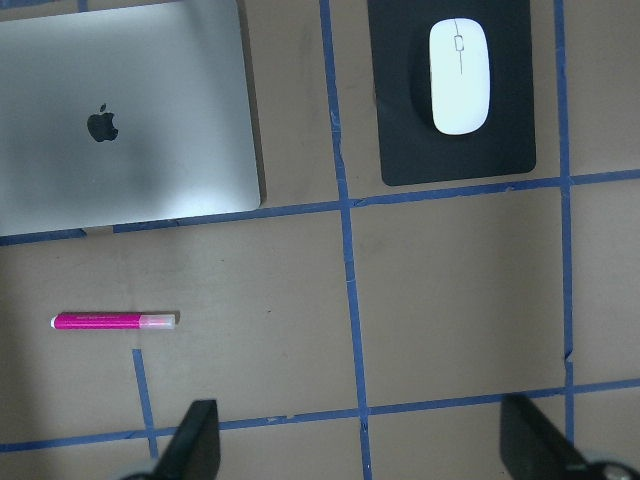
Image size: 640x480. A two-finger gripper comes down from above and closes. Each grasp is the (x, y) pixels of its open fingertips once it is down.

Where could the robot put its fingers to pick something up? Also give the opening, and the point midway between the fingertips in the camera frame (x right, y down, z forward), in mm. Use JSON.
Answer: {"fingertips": [[416, 80], [494, 78]], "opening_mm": 80, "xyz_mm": [133, -162, 473]}

